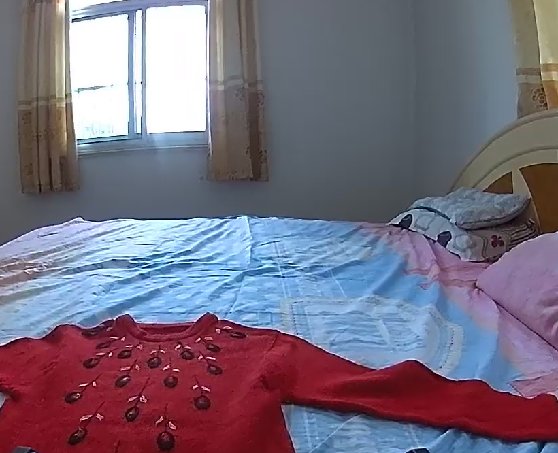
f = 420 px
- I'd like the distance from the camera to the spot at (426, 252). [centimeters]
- around 121.5 centimeters
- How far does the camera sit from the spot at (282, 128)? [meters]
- around 2.433 meters
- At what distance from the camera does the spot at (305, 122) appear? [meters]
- around 2.439 meters
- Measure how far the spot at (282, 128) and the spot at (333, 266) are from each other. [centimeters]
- around 154.3 centimeters
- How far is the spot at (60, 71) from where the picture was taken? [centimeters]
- around 218.7 centimeters
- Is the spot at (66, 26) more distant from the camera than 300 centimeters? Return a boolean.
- false
